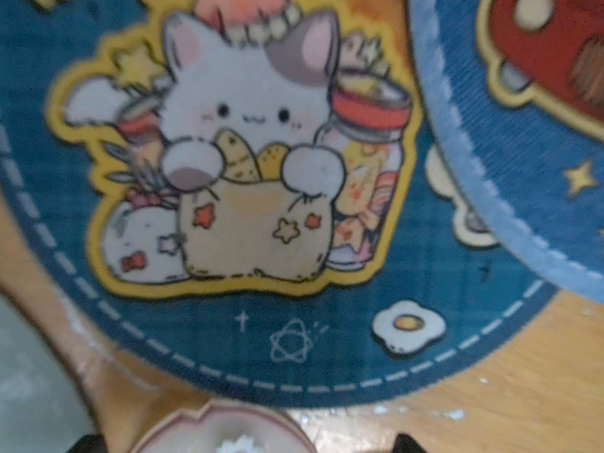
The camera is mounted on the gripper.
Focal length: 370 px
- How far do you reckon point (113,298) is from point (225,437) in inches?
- About 2.1 inches.
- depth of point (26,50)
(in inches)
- About 3.0 inches.
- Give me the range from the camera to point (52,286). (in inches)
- About 3.4 inches.
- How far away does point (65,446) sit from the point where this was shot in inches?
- About 3.6 inches.
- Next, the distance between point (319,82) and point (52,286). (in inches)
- About 3.4 inches.
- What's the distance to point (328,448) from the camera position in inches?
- About 4.5 inches.
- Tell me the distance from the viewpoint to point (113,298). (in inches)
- About 3.5 inches.
